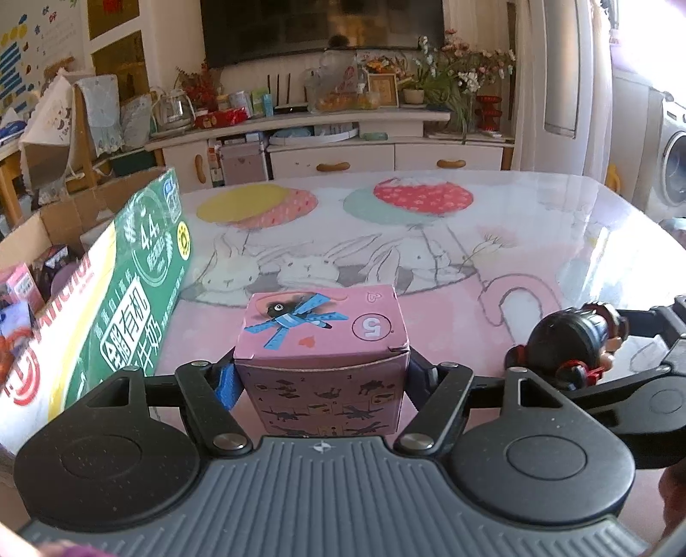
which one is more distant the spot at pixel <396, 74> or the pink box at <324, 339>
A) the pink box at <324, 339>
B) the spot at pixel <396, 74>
B) the spot at pixel <396, 74>

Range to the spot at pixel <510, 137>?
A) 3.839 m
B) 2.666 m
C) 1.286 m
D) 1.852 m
C) 1.286 m

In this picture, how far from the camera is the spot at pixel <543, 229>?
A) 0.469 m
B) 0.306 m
B) 0.306 m

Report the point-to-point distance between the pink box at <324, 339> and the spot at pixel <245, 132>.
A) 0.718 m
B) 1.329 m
B) 1.329 m

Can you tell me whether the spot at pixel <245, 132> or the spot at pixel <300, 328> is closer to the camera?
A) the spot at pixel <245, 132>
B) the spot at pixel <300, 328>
B) the spot at pixel <300, 328>

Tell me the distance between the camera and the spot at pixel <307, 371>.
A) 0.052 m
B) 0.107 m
B) 0.107 m

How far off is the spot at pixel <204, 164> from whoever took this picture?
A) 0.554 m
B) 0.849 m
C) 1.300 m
C) 1.300 m

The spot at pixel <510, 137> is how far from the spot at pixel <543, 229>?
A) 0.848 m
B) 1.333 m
B) 1.333 m

